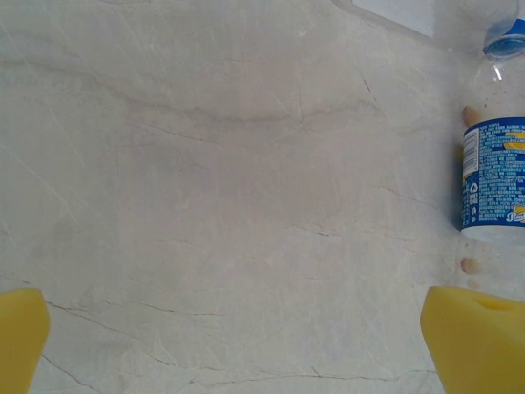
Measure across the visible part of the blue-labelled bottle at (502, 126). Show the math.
True size ≈ 16.2 cm
Opposite edges: (502, 36), (502, 244)
Size in the image = 244 − 36 = 208 px
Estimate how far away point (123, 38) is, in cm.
20.2
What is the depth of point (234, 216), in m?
0.209
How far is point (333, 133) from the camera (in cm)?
24.9
